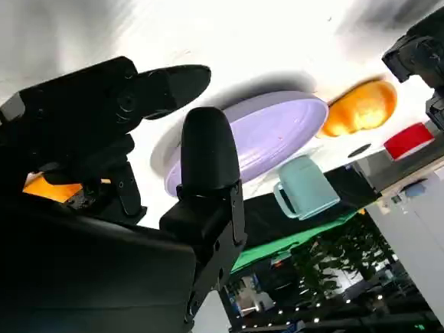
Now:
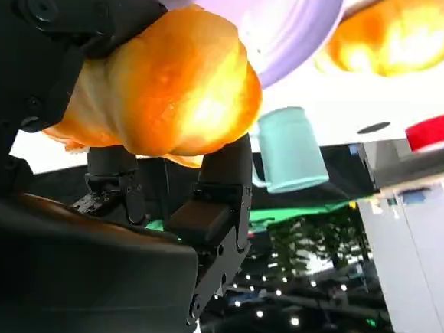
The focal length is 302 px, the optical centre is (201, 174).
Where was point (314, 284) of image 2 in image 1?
[349, 301]
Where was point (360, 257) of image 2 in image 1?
[386, 261]
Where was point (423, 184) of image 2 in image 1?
[419, 176]
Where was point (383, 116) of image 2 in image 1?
[363, 141]
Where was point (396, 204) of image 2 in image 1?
[401, 200]
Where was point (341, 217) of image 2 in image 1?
[355, 225]
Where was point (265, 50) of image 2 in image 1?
[284, 136]
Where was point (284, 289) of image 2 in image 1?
[321, 315]
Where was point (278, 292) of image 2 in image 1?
[315, 319]
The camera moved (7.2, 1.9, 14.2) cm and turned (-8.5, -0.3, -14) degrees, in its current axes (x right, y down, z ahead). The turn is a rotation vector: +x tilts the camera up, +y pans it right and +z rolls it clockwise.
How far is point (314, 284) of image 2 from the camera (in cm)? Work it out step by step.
Same point in image 1: (349, 301)
Lens distortion: small
Without the rotation = (349, 301) rotated by (8.5, 0.3, 14) degrees = (315, 281)
Shift in y = 281 - 284 = -3 px, too small to triangulate
Depth by eye ≈ 404.1 cm
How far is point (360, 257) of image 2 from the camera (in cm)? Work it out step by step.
Same point in image 1: (386, 261)
Lens distortion: small
Without the rotation = (386, 261) rotated by (8.5, 0.3, 14) degrees = (360, 255)
Shift in y = 255 - 257 = -2 px, too small to triangulate
Depth by eye ≈ 385.4 cm
